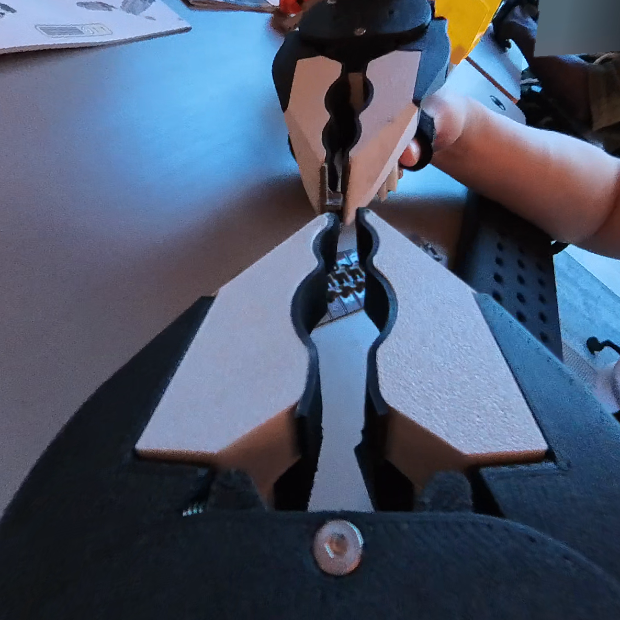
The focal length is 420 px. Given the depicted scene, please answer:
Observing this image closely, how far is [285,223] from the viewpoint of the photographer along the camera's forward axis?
0.817 ft

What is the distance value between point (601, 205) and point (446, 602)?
418 mm

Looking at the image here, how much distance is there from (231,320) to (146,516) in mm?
39

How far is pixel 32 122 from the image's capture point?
0.198 metres

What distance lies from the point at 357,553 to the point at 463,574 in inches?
0.48

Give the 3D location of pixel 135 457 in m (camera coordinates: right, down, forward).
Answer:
(-0.026, 0.021, 0.071)

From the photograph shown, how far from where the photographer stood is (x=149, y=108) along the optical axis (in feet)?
0.783

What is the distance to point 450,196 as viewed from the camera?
0.375 m

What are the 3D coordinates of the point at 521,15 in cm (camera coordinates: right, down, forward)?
(52.9, -74.3, 91.1)

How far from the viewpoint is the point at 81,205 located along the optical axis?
191 mm

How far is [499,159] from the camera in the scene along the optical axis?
1.081ft

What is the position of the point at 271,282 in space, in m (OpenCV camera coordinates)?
(-0.009, -0.008, 0.101)

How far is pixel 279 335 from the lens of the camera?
8.8cm

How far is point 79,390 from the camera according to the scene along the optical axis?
0.524 ft

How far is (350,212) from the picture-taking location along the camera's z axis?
162 millimetres
